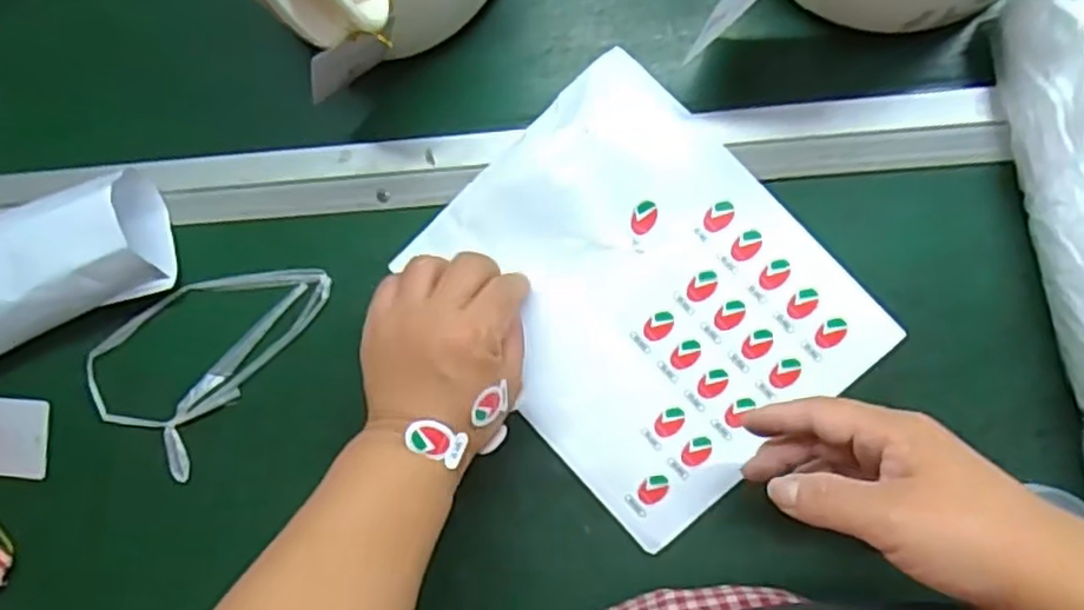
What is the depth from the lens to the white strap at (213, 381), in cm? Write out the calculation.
Opposite edges: (325, 271), (169, 472)
True size parallel to the image plane ≈ 15.8 cm
Apparent size = √((325 − 169)² + (472 − 271)²) = 254 px
Focal length ≈ 780 px
Distance from the camera = focal length × true size ÷ apparent size = 780 × 15.8 ÷ 254 = 48.5 cm
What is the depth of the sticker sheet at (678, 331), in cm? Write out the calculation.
Opposite edges: (560, 90), (841, 393)
True size parallel to the image plane ≈ 23.6 cm
Apparent size = √((841 − 560)² + (393 − 90)²) = 413 px
Distance from the camera = focal length × true size ÷ apparent size = 780 × 23.6 ÷ 413 = 44.6 cm
